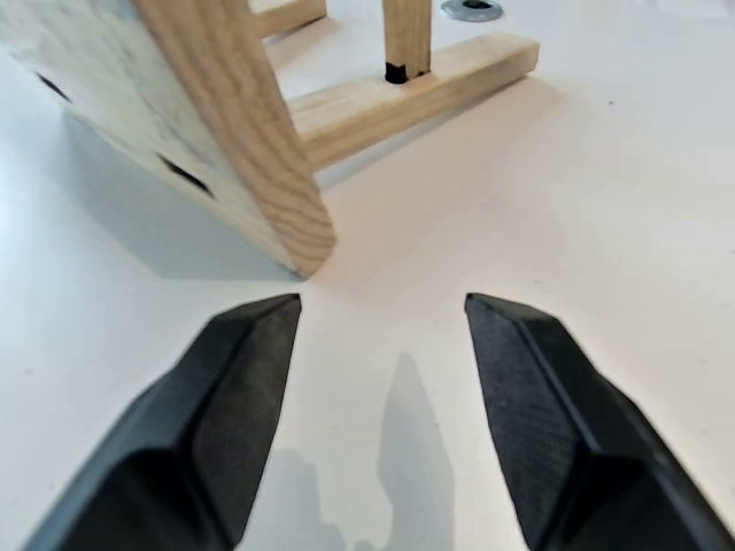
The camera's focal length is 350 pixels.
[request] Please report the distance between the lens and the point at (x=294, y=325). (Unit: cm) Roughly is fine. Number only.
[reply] 10
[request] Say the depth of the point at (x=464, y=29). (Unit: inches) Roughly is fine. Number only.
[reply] 12
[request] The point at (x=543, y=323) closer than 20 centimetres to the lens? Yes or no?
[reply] yes
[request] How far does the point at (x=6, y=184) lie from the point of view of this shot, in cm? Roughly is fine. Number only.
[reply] 19
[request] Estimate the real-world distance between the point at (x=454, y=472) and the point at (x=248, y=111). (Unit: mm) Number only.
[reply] 122
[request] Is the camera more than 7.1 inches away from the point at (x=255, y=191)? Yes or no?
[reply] no
